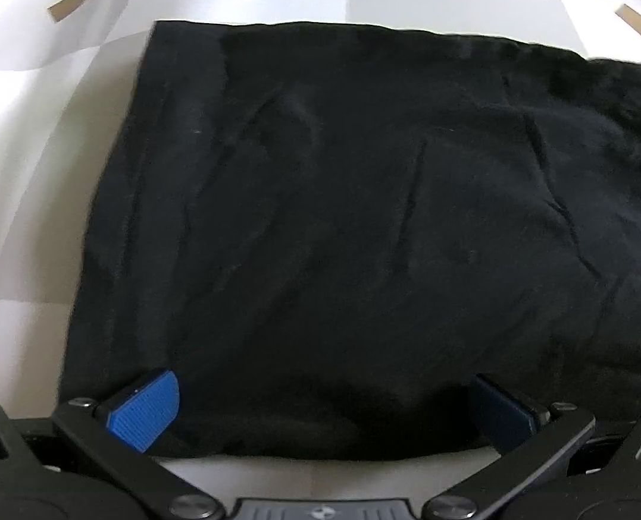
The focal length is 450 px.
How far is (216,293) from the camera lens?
0.546ft

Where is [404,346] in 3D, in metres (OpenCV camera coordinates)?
(0.030, 0.031, 0.157)

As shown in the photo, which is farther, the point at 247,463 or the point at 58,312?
the point at 58,312

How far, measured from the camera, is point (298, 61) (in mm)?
217

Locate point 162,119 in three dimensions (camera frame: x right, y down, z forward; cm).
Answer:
(-7.4, -6.6, 19.2)

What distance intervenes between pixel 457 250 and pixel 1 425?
0.164 m

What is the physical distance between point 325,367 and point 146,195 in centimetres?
10.2

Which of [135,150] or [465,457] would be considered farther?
[135,150]

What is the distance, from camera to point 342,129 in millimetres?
201

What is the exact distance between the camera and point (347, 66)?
219 mm

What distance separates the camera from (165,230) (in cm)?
17.4

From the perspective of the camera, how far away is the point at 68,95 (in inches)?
9.23

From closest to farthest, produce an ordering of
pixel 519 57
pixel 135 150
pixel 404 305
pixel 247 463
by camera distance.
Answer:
pixel 247 463, pixel 404 305, pixel 135 150, pixel 519 57

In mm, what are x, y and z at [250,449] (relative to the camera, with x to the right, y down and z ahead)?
(-24, 66, 143)

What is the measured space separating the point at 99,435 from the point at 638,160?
26.3 cm

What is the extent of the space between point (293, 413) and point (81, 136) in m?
0.184

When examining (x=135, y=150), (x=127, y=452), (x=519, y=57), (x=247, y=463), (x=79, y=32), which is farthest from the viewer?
(x=79, y=32)

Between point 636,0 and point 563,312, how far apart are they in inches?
15.47

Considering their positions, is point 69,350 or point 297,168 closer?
point 69,350

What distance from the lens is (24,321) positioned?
16.7 centimetres

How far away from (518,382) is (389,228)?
7.9 cm

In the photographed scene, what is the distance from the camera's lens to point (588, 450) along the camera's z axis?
81mm

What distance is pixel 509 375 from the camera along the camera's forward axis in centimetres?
15.1
